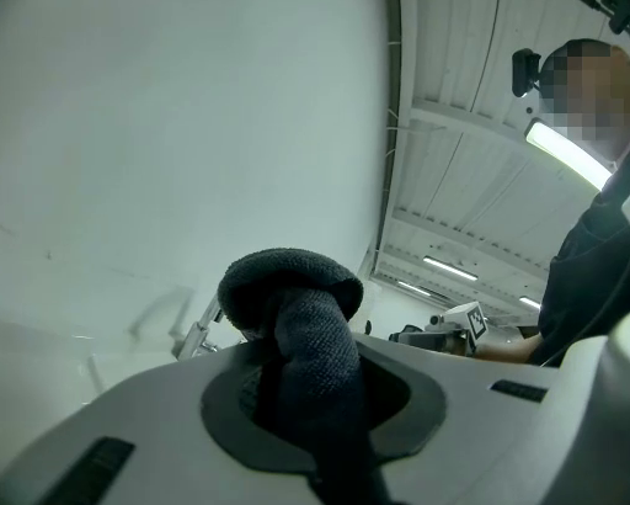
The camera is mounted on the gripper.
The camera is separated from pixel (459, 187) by 190.2 cm.
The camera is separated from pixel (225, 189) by 41.4 cm.
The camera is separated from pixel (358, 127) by 97.3 cm.
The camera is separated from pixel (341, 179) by 105.0 cm.
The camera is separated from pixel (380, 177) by 206.8 cm.
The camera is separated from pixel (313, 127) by 60.9 cm.
